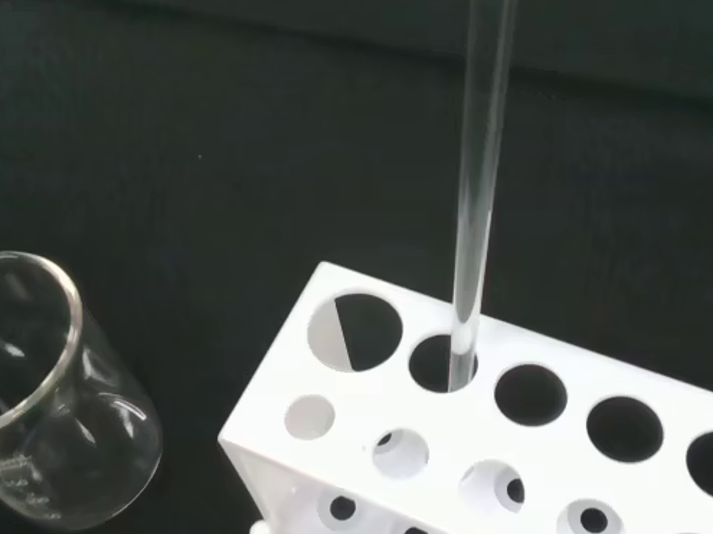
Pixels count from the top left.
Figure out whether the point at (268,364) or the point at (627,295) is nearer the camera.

the point at (268,364)

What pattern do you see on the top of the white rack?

It has rows of round holes, with larger holes in one row and smaller ones in another.

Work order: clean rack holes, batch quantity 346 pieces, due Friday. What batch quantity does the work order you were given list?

346 pieces

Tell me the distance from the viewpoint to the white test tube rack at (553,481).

251 mm

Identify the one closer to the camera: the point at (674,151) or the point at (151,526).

the point at (151,526)

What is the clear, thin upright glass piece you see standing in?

A hole in the white rack

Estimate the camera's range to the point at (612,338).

374 mm

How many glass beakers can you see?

One

